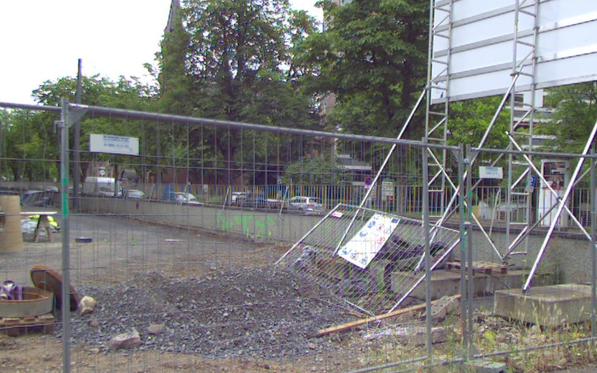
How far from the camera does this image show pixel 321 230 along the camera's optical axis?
643 inches

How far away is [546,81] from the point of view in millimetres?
10415

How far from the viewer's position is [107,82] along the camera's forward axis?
2274 inches

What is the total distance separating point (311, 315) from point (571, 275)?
17.2ft

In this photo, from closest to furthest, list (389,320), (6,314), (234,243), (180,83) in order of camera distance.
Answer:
1. (6,314)
2. (389,320)
3. (234,243)
4. (180,83)

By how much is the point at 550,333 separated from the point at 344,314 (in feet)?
8.15

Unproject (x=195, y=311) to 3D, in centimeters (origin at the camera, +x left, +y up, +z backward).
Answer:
(115, -135, -665)

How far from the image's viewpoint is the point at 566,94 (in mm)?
32200

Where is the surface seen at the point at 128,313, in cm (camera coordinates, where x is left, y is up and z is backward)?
(177, -127, -618)

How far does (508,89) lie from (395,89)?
10239mm

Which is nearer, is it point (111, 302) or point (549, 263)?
point (111, 302)

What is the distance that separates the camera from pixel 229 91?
101ft

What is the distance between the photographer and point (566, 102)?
103 feet

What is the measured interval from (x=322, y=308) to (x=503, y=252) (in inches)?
166

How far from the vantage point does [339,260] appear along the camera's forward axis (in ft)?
34.2

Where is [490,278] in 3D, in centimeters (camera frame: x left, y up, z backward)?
(-307, -142, -955)

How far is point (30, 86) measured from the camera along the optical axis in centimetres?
5585

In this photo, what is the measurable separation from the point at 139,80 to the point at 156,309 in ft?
116

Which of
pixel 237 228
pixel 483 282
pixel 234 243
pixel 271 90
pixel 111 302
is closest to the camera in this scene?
pixel 111 302

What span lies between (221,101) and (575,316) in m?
23.6

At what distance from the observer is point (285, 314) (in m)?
7.27

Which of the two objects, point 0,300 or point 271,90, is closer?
point 0,300

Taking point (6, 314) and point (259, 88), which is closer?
point (6, 314)
